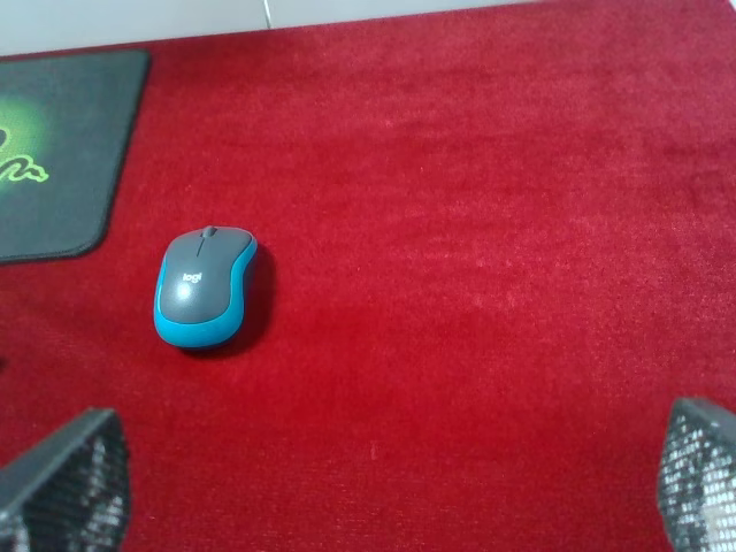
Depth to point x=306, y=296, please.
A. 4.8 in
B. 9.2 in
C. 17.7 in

C

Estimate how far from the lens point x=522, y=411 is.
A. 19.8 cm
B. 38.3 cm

B

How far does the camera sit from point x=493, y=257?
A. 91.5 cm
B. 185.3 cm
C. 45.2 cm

C

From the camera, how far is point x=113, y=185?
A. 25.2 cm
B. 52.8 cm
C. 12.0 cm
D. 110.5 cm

B

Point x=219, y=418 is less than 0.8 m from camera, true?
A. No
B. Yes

B

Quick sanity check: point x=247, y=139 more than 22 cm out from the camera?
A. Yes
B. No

A

